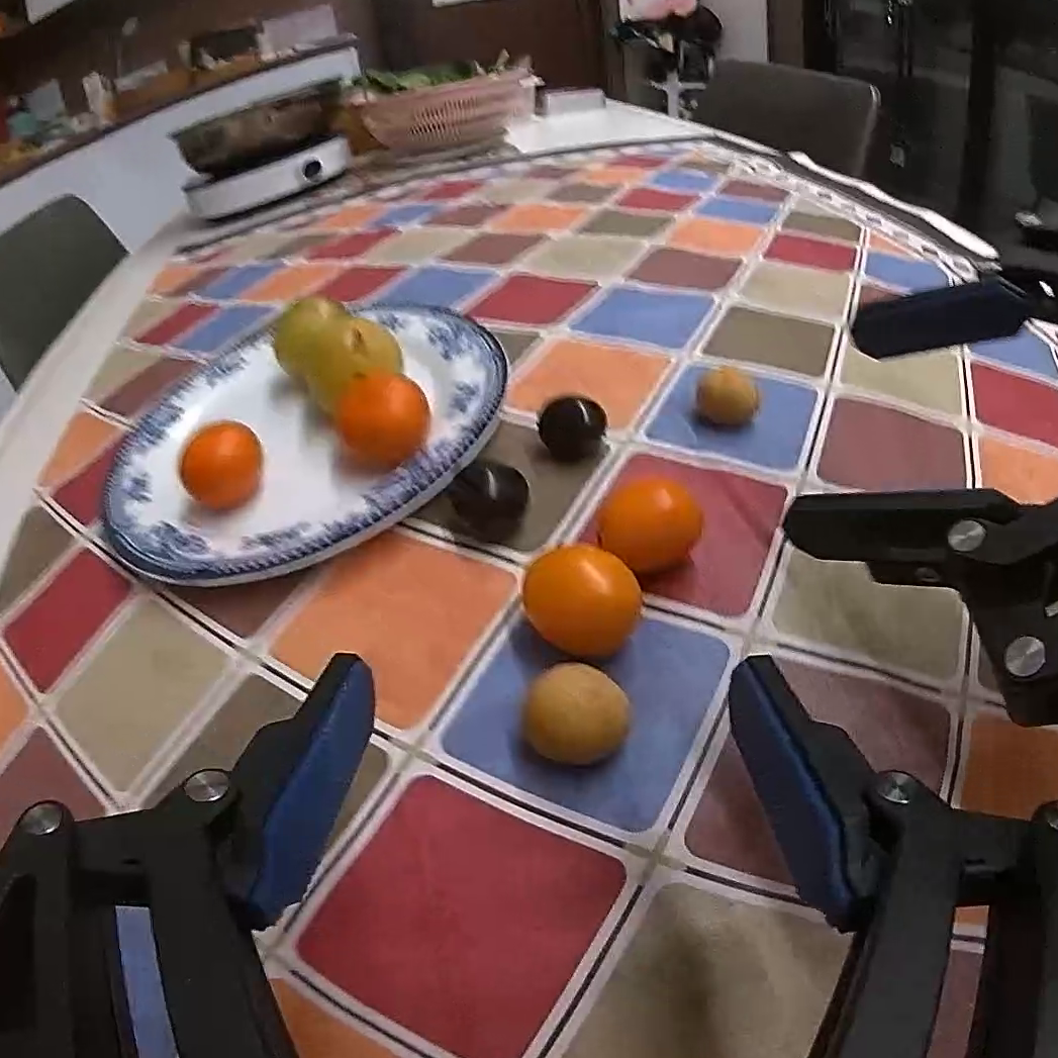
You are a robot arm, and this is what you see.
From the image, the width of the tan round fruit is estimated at 1.1 inches.
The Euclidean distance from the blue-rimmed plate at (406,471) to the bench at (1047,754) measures 10.1 inches.
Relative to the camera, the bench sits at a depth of 5.4 inches.
